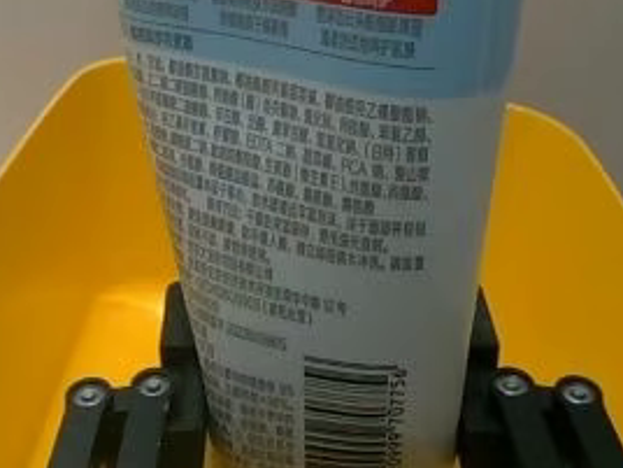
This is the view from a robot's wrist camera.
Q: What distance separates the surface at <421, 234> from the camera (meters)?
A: The surface at <421, 234> sits 0.126 meters from the camera.
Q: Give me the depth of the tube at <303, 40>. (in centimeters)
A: Measured from the camera, the tube at <303, 40> is 11.4 centimeters away.
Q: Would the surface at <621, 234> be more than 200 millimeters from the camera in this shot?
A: Yes
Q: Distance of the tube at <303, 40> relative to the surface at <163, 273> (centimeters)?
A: The segment joining the surface at <163, 273> and the tube at <303, 40> has a length of 31.4 centimeters.
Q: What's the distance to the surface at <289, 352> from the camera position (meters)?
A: Looking through the camera, the surface at <289, 352> is about 0.141 meters away.
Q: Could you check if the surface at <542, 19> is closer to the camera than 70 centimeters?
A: Yes
